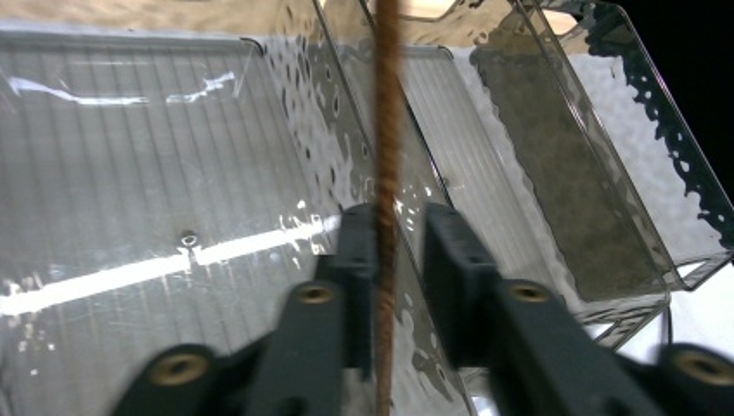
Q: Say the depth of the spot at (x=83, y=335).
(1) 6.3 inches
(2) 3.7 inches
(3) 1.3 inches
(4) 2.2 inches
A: (1) 6.3 inches
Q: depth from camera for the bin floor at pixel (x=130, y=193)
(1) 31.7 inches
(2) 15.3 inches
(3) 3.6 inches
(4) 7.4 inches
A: (4) 7.4 inches
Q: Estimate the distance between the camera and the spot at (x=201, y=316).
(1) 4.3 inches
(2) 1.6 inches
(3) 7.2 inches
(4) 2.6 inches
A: (3) 7.2 inches
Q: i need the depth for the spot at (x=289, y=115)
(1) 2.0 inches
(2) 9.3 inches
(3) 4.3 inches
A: (2) 9.3 inches
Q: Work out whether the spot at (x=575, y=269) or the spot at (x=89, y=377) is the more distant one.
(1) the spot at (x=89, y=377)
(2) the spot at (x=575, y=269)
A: (2) the spot at (x=575, y=269)
